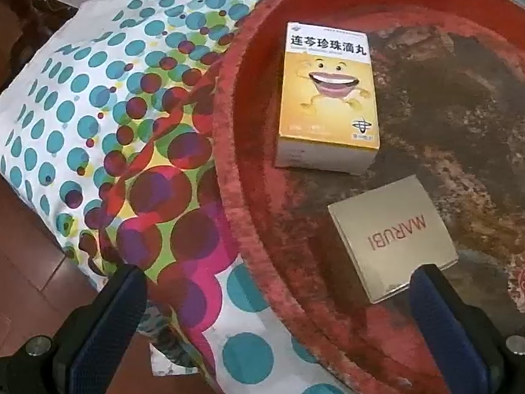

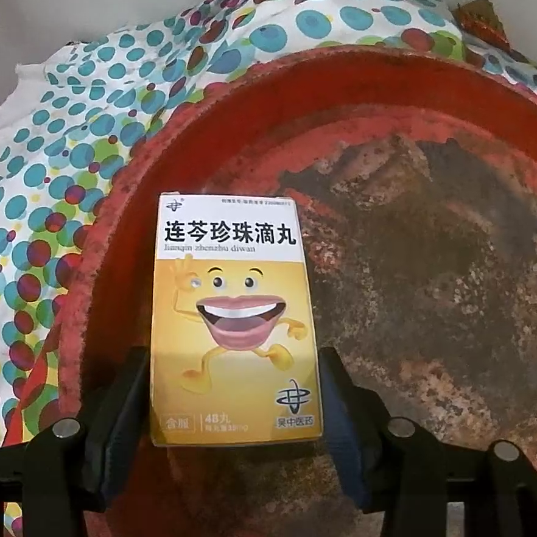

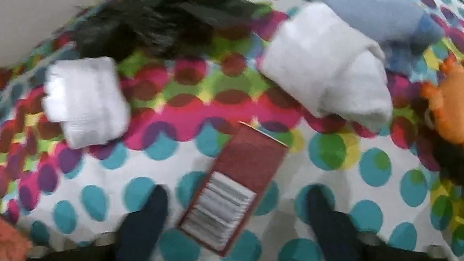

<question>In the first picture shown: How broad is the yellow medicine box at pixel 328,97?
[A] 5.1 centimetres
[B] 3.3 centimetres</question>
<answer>[A]</answer>
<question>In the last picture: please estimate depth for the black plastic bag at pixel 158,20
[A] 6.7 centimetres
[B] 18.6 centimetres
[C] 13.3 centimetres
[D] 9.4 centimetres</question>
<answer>[C]</answer>
